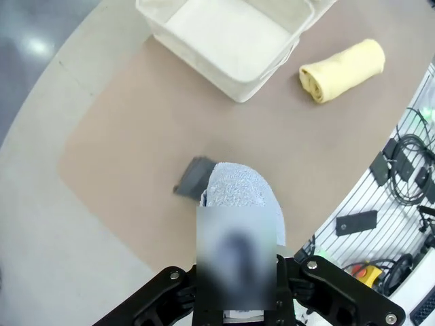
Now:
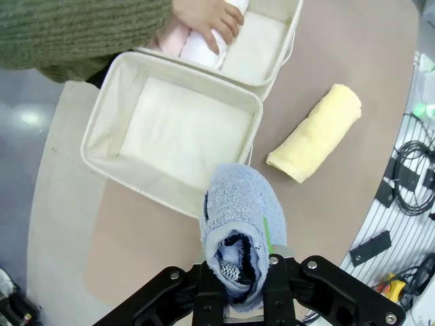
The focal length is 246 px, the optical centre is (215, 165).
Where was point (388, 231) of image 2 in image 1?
[376, 212]
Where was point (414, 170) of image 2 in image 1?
[411, 161]
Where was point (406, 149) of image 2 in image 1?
[407, 139]
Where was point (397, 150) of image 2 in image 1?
[399, 136]
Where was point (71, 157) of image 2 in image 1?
[75, 75]
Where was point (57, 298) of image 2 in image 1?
[9, 218]
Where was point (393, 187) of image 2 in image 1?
[389, 167]
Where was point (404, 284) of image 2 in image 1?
[380, 272]
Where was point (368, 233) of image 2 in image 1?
[358, 205]
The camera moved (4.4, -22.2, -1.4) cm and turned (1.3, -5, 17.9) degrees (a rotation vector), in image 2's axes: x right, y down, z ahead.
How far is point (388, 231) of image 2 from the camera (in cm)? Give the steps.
In image 1: (376, 212)
Lens distortion: too large to triangulate
Estimated depth ~ 61.8 cm
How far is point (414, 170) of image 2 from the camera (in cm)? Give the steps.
In image 1: (411, 161)
Lens distortion: too large to triangulate
Estimated depth ~ 59.6 cm
